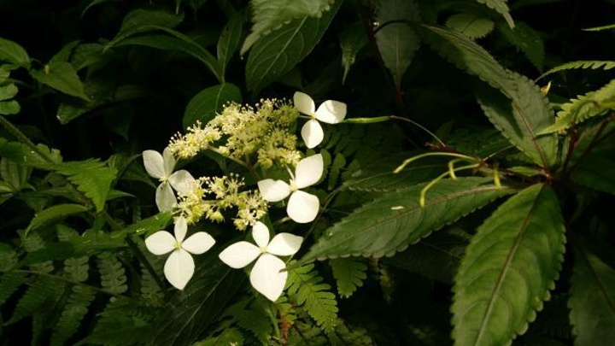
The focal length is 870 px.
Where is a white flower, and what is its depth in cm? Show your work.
Pixel: (266, 260)
Opposite edges: (238, 242), (287, 277)
Size in the image = √((287 - 238)² + (277 - 242)²) = 60 px
True size ≈ 3.3 cm
Distance = focal length · true size / size in the image = 870 · 3.3 / 60 = 47.9 cm
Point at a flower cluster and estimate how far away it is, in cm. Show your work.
Pixel: (231, 193)
Opposite edges: (169, 280), (311, 99)
Size in the image = √((311 - 169)² + (280 - 99)²) = 230 px
True size ≈ 13.4 cm
Distance = focal length · true size / size in the image = 870 · 13.4 / 230 = 50.7 cm
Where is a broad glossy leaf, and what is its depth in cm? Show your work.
Pixel: (404, 218)
Opposite edges: (301, 259), (508, 187)
Size in the image = √((508 - 301)² + (259 - 187)²) = 219 px
True size ≈ 11.0 cm
Distance = focal length · true size / size in the image = 870 · 11.0 / 219 = 43.7 cm
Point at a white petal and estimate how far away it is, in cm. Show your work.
Pixel: (269, 276)
Opposite edges: (266, 254), (272, 301)
Size in the image = √((272 - 266)² + (301 - 254)²) = 47 px
True size ≈ 2.6 cm
Distance = focal length · true size / size in the image = 870 · 2.6 / 47 = 48.1 cm
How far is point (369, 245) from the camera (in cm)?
42.9
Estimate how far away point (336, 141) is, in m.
0.581
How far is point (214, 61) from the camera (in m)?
0.629
